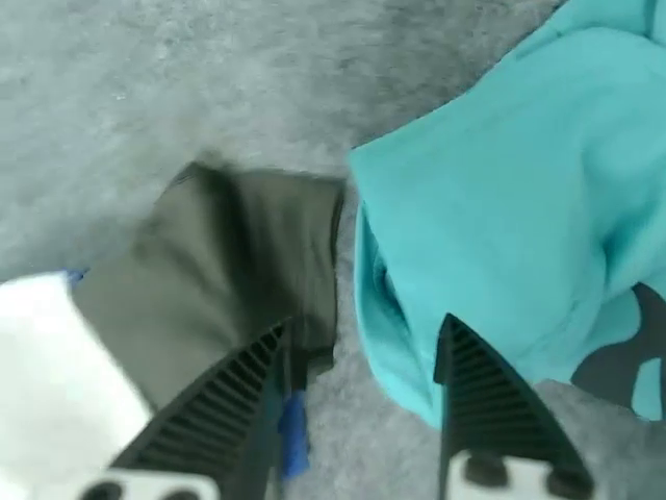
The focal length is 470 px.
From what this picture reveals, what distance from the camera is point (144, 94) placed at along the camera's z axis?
9.10 inches

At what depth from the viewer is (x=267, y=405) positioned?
0.100 metres

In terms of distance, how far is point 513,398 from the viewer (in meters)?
0.094

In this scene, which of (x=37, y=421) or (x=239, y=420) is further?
(x=37, y=421)

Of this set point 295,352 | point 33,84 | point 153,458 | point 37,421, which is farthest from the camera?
point 33,84

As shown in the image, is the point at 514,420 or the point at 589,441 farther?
the point at 589,441

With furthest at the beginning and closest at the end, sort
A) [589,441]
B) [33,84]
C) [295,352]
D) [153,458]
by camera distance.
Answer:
[33,84], [589,441], [295,352], [153,458]

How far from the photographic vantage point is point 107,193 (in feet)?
0.785

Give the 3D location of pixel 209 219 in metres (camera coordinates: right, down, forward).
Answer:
(-0.050, -0.013, 0.193)

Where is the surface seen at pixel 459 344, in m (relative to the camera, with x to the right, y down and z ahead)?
(0.031, 0.023, 0.115)

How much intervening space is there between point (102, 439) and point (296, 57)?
0.588ft

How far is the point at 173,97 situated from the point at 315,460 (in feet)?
0.626

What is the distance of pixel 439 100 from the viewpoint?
20.5 cm

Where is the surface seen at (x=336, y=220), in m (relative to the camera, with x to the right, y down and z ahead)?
(0.003, -0.014, 0.213)

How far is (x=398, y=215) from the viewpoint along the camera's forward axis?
184 millimetres

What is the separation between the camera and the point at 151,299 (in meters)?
0.184

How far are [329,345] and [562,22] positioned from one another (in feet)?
0.546

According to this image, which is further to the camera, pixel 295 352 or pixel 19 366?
pixel 19 366

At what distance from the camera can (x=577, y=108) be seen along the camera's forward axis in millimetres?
179

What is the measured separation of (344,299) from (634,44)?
0.153 m

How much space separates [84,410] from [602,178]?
217mm

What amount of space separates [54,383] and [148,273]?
5.6 cm

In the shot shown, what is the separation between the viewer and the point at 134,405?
18.5 cm
